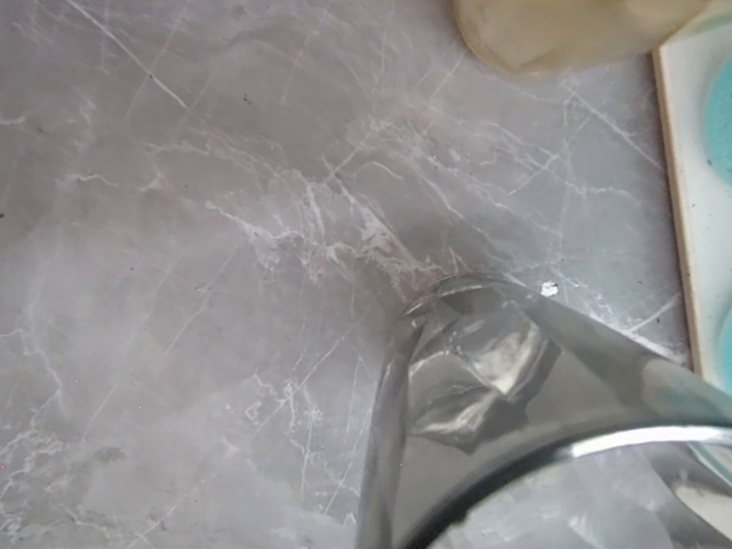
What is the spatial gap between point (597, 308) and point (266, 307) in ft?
0.43

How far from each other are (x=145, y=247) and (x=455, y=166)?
12.8cm

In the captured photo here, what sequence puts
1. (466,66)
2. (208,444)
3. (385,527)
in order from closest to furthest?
(385,527), (466,66), (208,444)

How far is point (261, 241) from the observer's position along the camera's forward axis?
233mm

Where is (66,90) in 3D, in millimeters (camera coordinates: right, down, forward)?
(-119, -69, 229)

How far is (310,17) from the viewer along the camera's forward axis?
0.725ft

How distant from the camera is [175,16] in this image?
224 mm

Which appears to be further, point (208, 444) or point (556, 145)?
point (208, 444)

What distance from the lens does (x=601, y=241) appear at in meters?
0.23

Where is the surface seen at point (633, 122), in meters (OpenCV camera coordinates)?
(0.101, -0.054, 0.219)

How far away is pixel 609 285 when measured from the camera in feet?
0.75

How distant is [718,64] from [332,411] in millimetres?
192

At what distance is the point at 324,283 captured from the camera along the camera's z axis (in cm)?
23.3

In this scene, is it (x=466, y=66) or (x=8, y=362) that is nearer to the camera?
(x=466, y=66)

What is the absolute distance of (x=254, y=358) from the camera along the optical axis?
0.24 m

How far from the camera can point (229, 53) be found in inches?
8.83

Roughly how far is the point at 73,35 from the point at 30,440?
158mm

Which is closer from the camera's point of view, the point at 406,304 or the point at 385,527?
the point at 385,527

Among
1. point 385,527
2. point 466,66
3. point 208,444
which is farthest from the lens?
point 208,444

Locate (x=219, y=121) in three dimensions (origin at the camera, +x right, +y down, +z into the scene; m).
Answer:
(-0.058, -0.056, 0.228)

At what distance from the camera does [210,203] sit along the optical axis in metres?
0.23

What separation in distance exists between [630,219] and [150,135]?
19.0 cm

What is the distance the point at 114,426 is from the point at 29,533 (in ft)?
0.20
